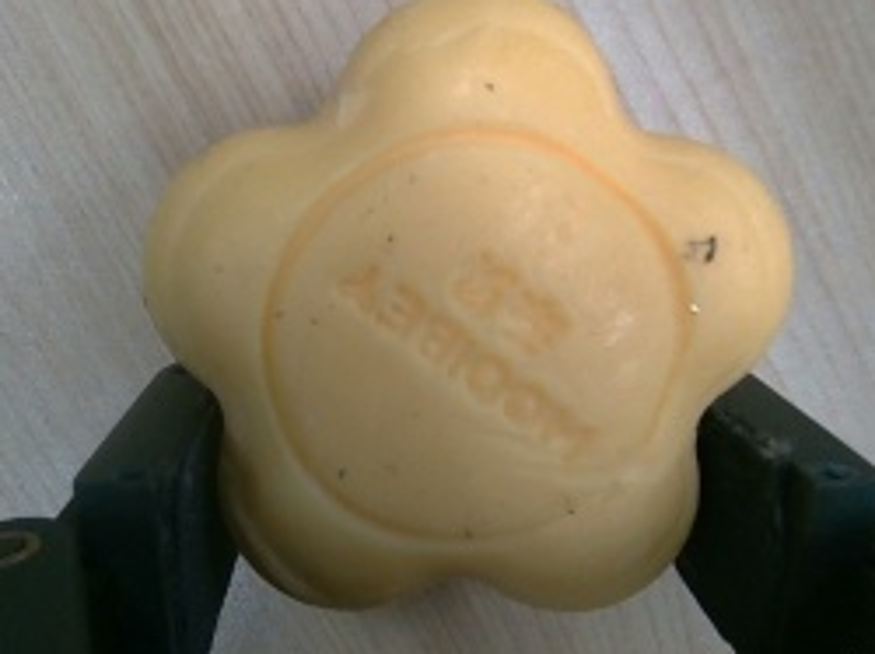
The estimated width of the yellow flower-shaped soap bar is 6.0 cm.
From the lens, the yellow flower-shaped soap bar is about 6.6 cm away.
